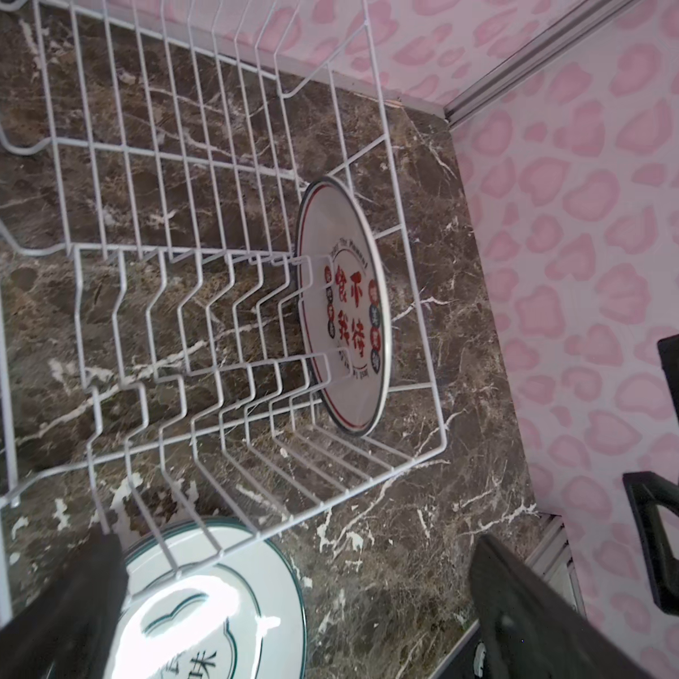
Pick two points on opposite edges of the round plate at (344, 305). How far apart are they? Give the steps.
Real size ≈ 18.7 cm
Edges: (334, 179), (355, 434)
Size in the image = sqrt((355 - 334)^2 + (434 - 179)^2) = 256 px
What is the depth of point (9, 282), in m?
0.276
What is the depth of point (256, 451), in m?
0.365
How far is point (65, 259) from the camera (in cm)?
29.9
